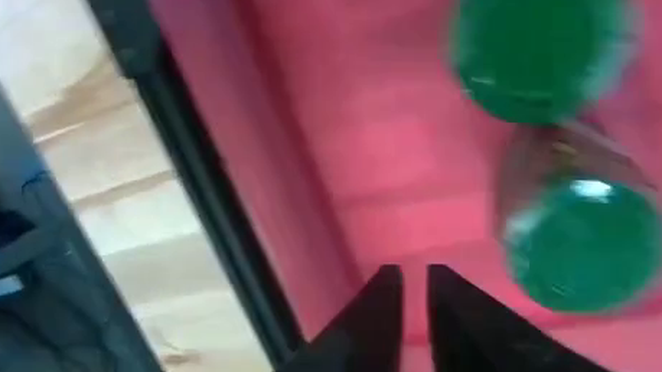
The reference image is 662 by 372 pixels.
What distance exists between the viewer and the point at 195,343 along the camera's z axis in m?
0.35

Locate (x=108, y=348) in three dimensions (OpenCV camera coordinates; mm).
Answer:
(-603, 445, 1312)

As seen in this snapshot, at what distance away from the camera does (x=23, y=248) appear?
1.17 m

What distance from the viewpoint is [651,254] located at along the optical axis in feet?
0.38

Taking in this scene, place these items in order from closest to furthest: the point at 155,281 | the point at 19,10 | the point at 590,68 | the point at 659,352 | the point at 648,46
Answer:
1. the point at 590,68
2. the point at 648,46
3. the point at 659,352
4. the point at 19,10
5. the point at 155,281

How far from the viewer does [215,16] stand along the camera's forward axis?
227 millimetres

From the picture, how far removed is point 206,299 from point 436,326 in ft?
0.89

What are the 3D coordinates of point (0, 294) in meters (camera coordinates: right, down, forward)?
(-0.882, 0.294, 1.315)

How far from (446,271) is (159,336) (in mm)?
321

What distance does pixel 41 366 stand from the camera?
1.46 metres

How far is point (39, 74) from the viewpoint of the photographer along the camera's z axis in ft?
1.01

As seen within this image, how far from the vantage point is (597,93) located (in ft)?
0.37

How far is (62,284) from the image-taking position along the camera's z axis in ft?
4.18

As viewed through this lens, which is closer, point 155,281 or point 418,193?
point 418,193

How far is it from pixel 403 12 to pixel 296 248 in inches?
5.03

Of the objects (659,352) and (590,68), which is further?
(659,352)

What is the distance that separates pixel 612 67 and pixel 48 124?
1.076 ft

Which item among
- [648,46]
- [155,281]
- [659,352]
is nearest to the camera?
[648,46]

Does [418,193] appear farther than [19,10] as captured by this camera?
No

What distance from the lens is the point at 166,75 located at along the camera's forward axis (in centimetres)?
25.8

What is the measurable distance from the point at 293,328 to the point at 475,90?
221 millimetres

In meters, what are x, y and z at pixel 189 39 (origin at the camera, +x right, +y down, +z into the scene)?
(-0.059, -0.061, 0.204)

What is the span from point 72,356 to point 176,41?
4.838 ft
